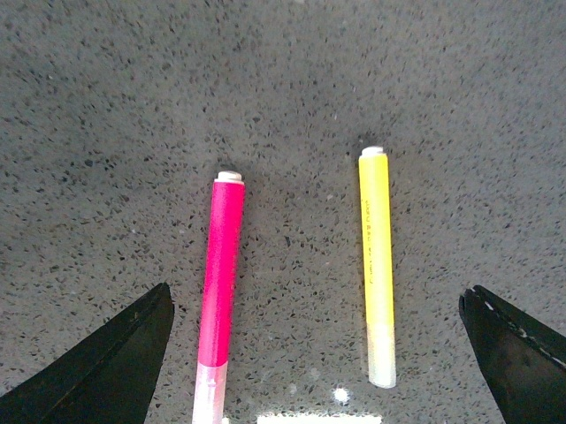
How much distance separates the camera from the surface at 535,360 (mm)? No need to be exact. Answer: 73 millimetres
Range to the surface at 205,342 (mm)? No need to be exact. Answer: 169 millimetres
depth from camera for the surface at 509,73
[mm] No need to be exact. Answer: 202 millimetres
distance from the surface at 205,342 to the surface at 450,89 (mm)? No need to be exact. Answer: 188 millimetres
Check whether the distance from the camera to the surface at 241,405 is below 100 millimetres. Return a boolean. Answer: False
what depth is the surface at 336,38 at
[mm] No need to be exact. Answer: 183 millimetres
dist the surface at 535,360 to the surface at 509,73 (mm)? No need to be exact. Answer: 189 millimetres
